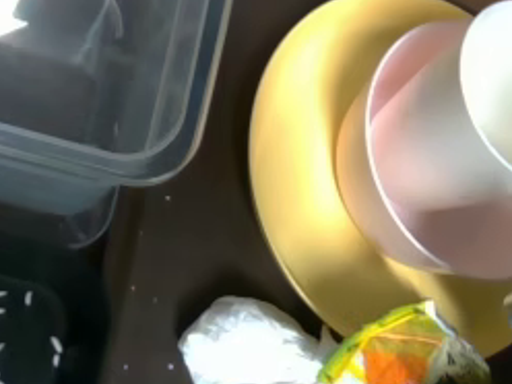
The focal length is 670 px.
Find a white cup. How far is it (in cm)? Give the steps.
Pixel: (492, 131)
Opposite edges: (475, 18), (505, 195)
Size in pixels = √((505 − 475)² + (195 − 18)²) = 180 px
True size ≈ 6.7 cm
Depth = focal length × true size ÷ size in pixels = 670 × 6.7 ÷ 180 = 24.9 cm
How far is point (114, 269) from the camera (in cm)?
27.9
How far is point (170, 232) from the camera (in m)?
0.291
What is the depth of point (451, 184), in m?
0.271
